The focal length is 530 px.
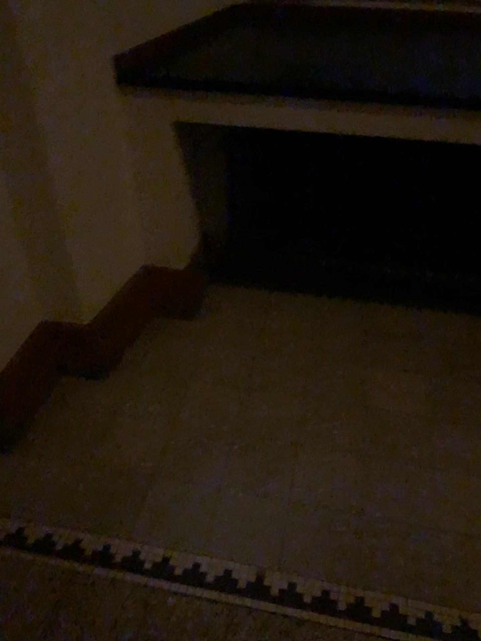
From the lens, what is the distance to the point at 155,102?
165 cm

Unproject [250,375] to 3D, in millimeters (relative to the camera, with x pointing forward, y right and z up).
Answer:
(1874, 39, -219)

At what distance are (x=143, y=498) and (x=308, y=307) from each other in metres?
1.04

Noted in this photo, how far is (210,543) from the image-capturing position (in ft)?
4.55

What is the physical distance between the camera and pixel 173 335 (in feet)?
6.69

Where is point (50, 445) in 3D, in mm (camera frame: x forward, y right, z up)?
(1626, -582, -406)

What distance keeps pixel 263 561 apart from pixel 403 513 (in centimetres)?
41

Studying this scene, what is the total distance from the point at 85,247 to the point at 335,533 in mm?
1102

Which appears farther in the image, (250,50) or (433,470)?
(250,50)

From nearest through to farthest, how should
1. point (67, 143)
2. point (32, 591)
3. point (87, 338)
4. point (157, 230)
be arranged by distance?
1. point (32, 591)
2. point (67, 143)
3. point (87, 338)
4. point (157, 230)

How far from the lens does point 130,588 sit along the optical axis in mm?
1295

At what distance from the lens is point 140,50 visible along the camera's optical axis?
1.64 m

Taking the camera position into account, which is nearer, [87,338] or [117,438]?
[117,438]

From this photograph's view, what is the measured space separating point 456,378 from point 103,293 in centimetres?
127

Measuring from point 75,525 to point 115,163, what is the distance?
3.54ft

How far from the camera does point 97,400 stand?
177 centimetres

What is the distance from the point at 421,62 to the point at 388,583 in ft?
6.45

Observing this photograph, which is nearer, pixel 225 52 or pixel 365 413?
pixel 365 413

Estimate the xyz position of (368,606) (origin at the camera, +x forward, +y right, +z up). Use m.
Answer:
(1.27, 0.31, -0.70)

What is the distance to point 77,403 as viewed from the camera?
69.4 inches

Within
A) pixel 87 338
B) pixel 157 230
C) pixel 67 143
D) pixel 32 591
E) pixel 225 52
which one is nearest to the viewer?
pixel 32 591

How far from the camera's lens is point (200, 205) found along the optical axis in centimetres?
205

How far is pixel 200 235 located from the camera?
6.93 feet
